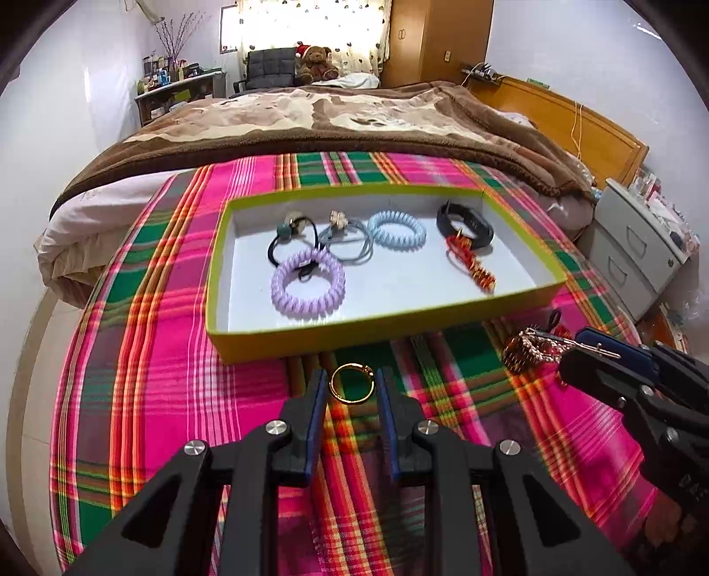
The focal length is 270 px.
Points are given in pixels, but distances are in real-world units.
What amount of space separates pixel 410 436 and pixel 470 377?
4.16 inches

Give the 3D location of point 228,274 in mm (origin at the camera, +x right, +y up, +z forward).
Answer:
(-93, 24, 195)

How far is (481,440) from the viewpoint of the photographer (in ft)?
0.444

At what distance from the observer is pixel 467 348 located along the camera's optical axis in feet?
0.582

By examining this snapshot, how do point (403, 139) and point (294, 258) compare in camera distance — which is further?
point (403, 139)

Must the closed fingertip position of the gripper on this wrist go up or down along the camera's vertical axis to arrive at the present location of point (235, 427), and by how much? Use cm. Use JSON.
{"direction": "down", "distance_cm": 3.3}

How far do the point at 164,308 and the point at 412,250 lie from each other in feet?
0.700

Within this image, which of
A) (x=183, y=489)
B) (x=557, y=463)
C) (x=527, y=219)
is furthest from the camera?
(x=527, y=219)

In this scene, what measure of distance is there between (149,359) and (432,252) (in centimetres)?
24.6

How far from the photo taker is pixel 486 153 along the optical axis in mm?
529

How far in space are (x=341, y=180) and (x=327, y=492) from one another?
325 mm

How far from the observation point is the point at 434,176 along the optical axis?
357mm

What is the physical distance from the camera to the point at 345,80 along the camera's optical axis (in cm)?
173.5

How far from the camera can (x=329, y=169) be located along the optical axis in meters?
0.339

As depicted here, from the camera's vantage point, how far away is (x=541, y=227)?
0.304 meters

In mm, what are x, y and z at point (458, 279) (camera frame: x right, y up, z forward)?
(91, 22, 216)

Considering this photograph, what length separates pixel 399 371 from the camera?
0.164 m

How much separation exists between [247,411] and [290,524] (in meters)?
0.068

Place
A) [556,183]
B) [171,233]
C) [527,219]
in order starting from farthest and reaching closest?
[556,183]
[527,219]
[171,233]

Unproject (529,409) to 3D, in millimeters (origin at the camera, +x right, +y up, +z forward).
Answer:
(123, -71, 147)

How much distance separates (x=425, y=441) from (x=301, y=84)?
253.5cm

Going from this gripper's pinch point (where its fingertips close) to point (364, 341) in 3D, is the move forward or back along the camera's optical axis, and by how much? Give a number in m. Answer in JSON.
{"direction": "forward", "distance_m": 0.036}

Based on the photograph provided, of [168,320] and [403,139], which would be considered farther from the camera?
[403,139]

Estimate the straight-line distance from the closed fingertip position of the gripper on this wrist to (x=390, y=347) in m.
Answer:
0.051

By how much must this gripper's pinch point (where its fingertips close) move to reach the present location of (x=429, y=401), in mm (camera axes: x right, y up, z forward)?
(48, -23, 21)

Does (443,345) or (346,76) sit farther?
(346,76)

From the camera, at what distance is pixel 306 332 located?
0.466 feet
